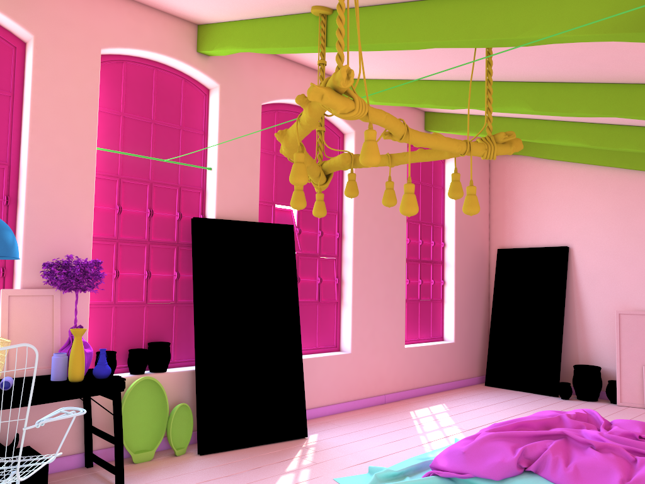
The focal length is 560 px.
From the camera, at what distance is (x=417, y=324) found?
328 inches

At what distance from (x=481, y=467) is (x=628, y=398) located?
4383 millimetres

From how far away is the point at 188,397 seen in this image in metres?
5.40

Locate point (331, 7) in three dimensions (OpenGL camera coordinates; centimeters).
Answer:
(6, 178, -414)

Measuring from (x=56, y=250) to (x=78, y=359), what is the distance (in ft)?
3.37

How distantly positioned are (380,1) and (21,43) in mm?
3023

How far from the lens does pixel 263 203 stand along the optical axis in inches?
251

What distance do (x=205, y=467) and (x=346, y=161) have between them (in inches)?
111

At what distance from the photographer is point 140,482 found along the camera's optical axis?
4.34m

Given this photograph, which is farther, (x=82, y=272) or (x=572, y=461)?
(x=82, y=272)

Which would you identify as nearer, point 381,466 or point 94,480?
point 94,480

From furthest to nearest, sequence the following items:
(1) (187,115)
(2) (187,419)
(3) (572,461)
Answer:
(1) (187,115), (2) (187,419), (3) (572,461)

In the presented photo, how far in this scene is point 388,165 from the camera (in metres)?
3.78

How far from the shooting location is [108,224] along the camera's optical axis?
512 cm

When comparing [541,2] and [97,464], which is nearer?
[541,2]

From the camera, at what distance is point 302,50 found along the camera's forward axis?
14.8 ft

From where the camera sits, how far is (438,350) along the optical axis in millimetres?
8292

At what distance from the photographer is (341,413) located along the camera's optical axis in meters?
6.76

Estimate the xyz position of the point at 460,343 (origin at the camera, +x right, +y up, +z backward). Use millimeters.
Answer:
(2145, -1475, -8705)

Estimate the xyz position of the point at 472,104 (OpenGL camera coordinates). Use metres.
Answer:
(1.50, 1.43, -5.56)

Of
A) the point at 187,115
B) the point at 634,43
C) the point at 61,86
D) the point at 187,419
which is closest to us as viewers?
the point at 634,43

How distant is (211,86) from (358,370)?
382cm

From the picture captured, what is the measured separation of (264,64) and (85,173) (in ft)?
7.88
